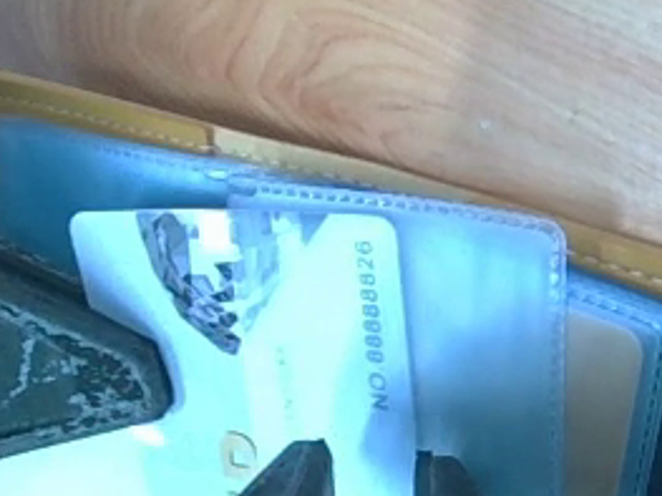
- depth at the point at (81, 230): 6.6 in
- Euclidean distance the point at (499, 28) to the point at (459, 86): 0.4 in
- the point at (499, 28) depth: 5.3 in
- the point at (200, 253) depth: 6.3 in
- camera-to-point at (459, 86) distance: 5.6 in
- spatial distance the point at (134, 207) to the point at (104, 132): 0.5 in
